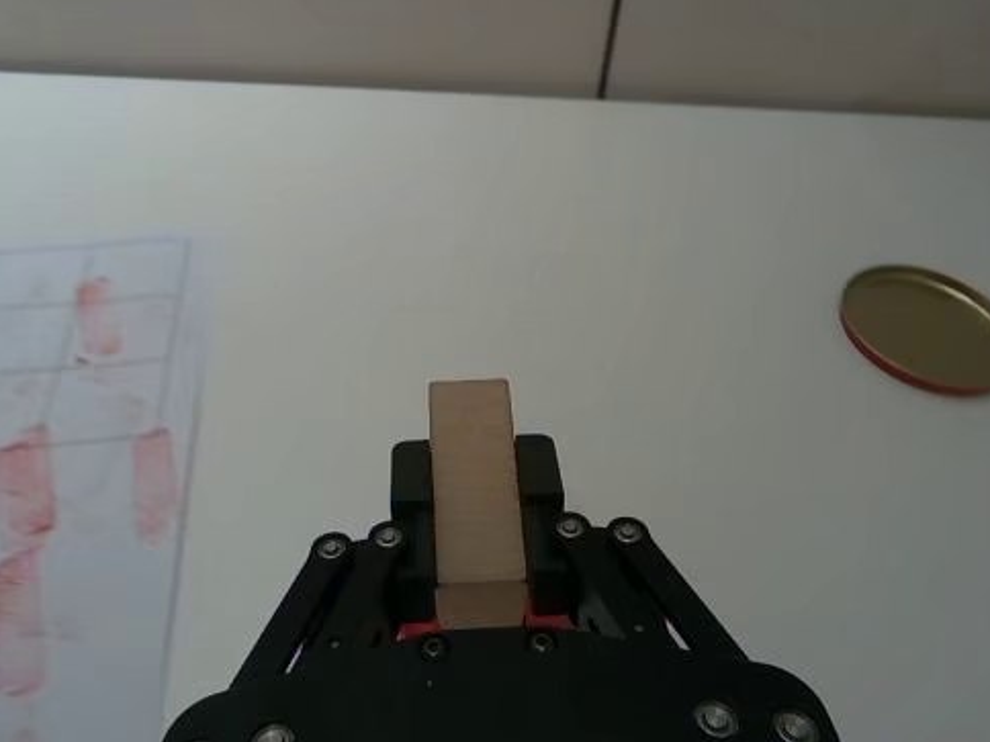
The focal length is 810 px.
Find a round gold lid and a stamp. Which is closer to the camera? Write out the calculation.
Round gold lid: pixel (929, 332), depth ≈ 30.0 cm
Stamp: pixel (473, 471), depth ≈ 16.4 cm
Compare the depths: 16.4 < 30.0
Closer to the camera: stamp
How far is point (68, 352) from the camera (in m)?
0.28
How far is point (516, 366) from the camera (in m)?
0.29
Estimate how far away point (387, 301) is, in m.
0.30
